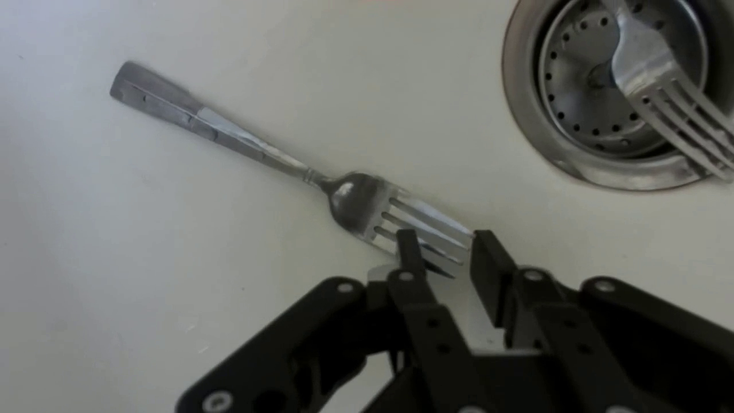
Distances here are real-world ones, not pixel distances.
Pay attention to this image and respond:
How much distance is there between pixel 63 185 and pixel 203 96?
0.085 m

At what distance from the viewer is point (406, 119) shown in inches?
7.61

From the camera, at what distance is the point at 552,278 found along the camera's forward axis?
4.99 inches

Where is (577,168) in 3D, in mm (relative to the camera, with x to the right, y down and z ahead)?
(90, -18, 182)

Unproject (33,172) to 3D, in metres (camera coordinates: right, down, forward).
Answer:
(-0.171, -0.019, 0.214)

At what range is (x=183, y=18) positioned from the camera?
20.9cm

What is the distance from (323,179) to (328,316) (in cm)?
10.0

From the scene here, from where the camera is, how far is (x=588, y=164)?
0.182 m

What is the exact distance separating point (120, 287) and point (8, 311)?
0.062m

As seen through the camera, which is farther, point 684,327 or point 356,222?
point 356,222

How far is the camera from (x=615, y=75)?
0.607ft

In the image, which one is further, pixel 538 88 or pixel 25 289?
pixel 25 289

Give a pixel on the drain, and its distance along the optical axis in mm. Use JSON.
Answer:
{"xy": [578, 75], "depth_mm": 191}

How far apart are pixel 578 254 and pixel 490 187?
0.046 meters

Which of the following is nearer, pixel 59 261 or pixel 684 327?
pixel 684 327

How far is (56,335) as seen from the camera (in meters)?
0.210

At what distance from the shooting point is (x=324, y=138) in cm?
19.8

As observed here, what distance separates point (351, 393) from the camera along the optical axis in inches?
7.45

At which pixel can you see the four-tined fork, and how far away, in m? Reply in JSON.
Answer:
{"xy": [350, 201], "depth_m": 0.191}
